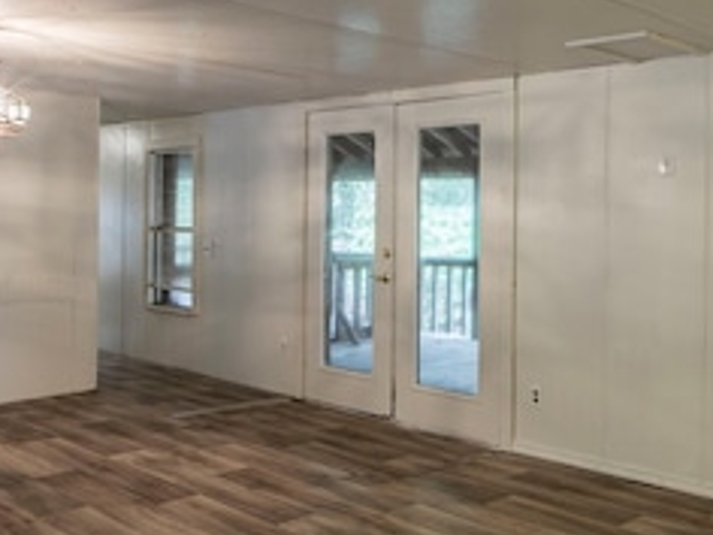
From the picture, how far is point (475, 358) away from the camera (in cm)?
570

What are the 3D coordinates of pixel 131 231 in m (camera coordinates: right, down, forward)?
(-2.15, -0.41, 9.04)

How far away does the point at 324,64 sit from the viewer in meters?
5.28

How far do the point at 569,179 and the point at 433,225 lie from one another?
1.23 m

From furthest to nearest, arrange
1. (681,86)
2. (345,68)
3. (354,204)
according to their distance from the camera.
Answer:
(354,204)
(345,68)
(681,86)

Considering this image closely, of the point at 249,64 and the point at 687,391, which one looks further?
the point at 249,64

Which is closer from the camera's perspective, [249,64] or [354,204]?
[249,64]

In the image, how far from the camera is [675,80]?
4.44 meters

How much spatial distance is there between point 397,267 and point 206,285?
7.94 feet

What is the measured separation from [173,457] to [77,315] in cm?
241

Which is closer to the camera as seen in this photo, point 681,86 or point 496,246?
point 681,86

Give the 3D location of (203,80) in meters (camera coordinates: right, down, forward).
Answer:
(-1.01, -1.33, 6.09)

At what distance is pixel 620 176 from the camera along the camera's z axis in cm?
476

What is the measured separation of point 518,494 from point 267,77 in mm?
3167

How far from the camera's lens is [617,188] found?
4776 mm

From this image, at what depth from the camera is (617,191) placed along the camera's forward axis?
15.7ft

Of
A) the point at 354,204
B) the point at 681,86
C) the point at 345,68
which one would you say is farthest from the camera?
the point at 354,204

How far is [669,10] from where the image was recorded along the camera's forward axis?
3.49 metres

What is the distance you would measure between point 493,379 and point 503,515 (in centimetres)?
140

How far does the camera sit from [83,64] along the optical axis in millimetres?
5771

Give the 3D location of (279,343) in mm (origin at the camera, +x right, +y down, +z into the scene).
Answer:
(-558, 594, 7259)

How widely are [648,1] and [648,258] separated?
67.7 inches

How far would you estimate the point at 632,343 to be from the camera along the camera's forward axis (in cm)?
473
